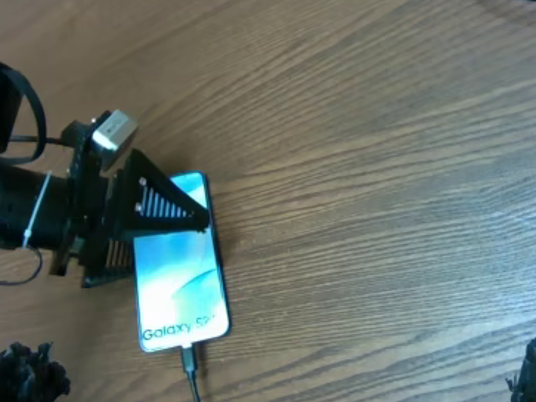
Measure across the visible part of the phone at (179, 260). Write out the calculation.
Physical size ≈ 7.9 cm
Endpoints: (133, 267), (218, 255)
Apparent size = √((218 − 133)² + (267 − 255)²) = 86 px
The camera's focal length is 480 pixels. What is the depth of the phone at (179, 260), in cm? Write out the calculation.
Distance = focal length × physical size ÷ apparent size = 480 × 7.9 ÷ 86 = 44.1 cm
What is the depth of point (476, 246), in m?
0.33
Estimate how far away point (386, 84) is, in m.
0.40
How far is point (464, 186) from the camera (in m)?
0.35
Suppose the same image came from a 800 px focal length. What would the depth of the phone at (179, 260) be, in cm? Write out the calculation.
Distance = focal length × physical size ÷ apparent size = 800 × 7.9 ÷ 86 = 73.5 cm
